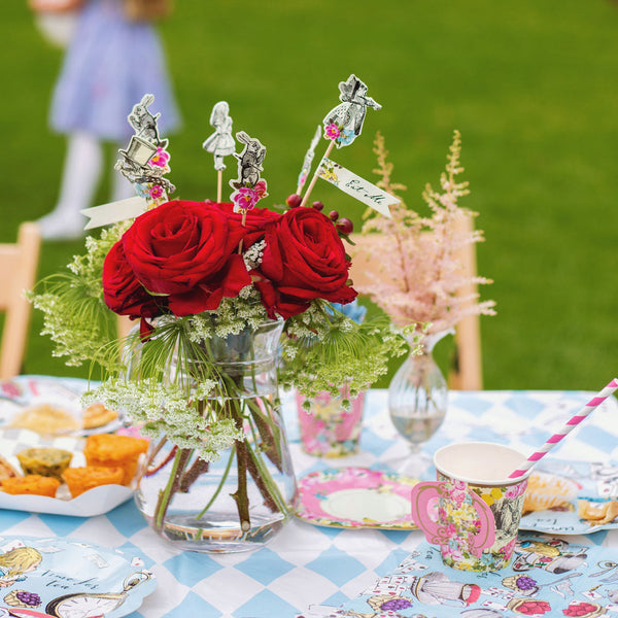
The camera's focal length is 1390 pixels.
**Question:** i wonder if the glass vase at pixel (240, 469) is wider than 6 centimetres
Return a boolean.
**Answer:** True

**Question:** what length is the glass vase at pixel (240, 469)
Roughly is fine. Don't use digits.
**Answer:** Twenty-one centimetres.

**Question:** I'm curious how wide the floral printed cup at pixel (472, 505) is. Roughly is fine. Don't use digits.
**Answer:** Nine centimetres.

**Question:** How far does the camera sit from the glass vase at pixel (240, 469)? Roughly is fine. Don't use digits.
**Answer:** One hundred twenty centimetres.

